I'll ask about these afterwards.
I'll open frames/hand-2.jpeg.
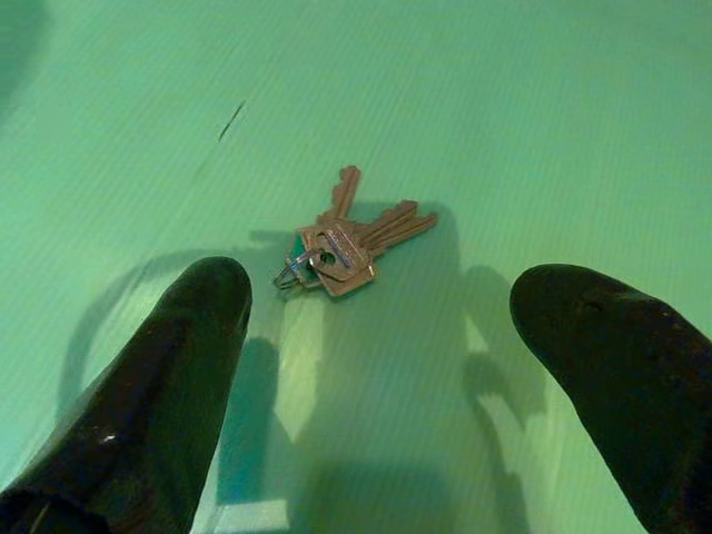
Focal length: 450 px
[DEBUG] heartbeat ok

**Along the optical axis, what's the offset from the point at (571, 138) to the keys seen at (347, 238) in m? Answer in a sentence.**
That's about -0.04 m.

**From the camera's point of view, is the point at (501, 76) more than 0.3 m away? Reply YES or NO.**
NO.

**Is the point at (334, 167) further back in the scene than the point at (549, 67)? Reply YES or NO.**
NO.

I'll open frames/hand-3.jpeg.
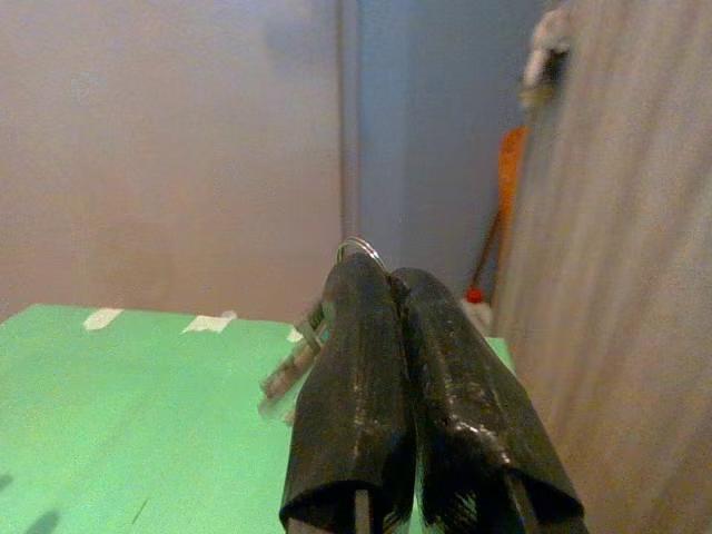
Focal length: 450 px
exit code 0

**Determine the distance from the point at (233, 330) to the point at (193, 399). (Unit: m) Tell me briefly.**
0.11 m or so.

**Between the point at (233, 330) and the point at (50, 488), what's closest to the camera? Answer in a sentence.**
That's the point at (50, 488).

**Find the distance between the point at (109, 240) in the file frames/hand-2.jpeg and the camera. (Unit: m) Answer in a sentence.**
Its depth is about 0.14 m.

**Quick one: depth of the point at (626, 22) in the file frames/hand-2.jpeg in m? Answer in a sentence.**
The camera is 0.22 m from the point at (626, 22) in the file frames/hand-2.jpeg.

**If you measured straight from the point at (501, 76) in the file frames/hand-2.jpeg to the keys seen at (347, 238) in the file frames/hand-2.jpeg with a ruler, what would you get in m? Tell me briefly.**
Close to 0.10 m.

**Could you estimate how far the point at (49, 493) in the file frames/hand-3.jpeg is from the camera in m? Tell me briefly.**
Approximately 0.33 m.

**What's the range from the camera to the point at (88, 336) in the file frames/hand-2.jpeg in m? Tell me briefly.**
Looks like 0.13 m.

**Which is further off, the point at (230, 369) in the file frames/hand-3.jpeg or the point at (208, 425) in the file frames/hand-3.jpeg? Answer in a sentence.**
I'd go with the point at (230, 369) in the file frames/hand-3.jpeg.

